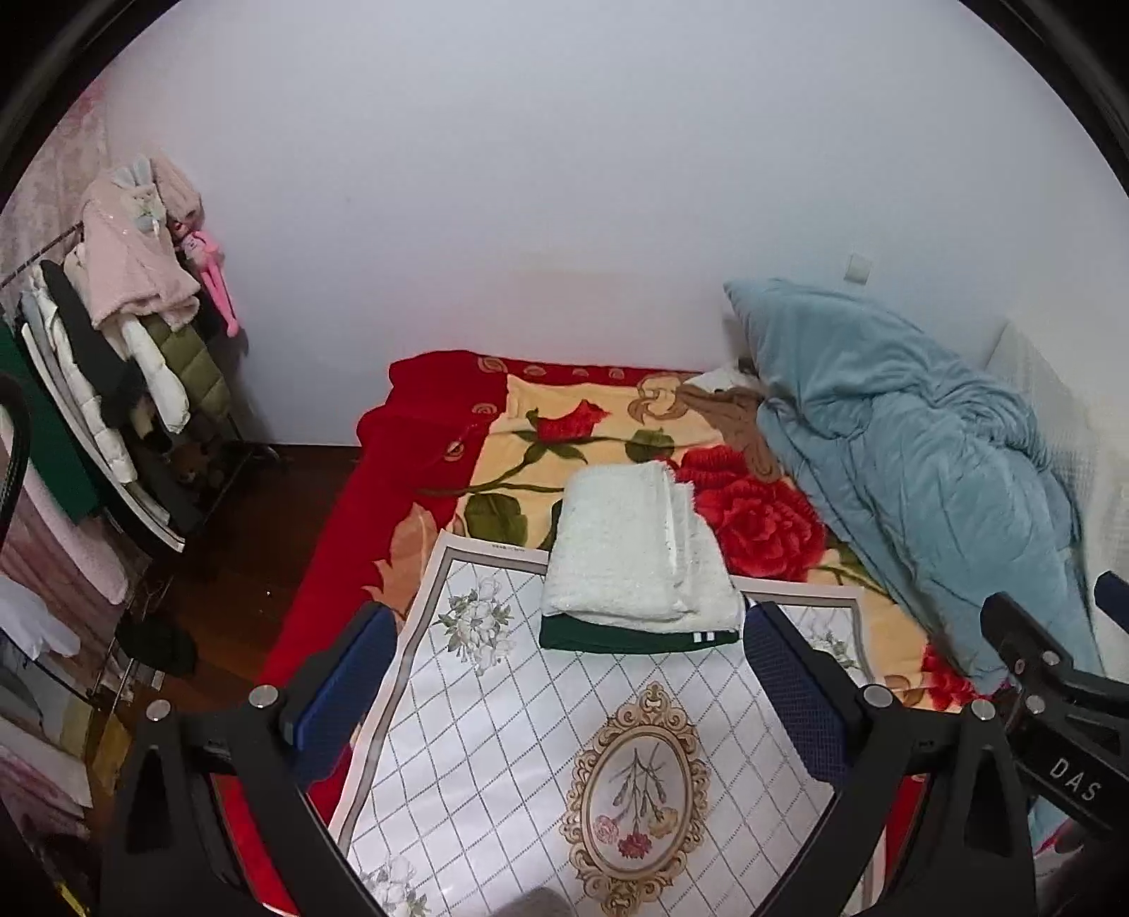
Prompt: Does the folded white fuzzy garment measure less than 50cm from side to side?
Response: Yes.

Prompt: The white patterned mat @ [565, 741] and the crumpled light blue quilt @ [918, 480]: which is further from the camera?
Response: The crumpled light blue quilt.

